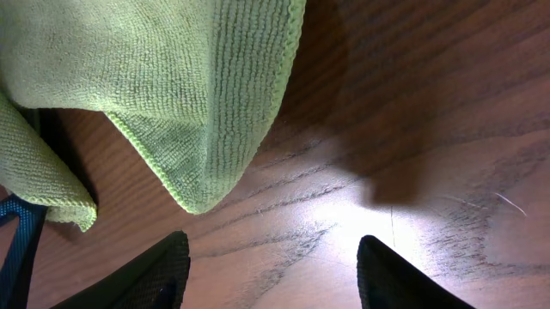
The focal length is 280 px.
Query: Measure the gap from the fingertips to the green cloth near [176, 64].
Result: 7.9cm.
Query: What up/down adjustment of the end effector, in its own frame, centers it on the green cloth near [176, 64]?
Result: Up 5.8cm.
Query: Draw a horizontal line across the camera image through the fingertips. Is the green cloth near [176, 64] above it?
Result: Yes.
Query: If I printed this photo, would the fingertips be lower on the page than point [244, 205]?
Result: Yes.
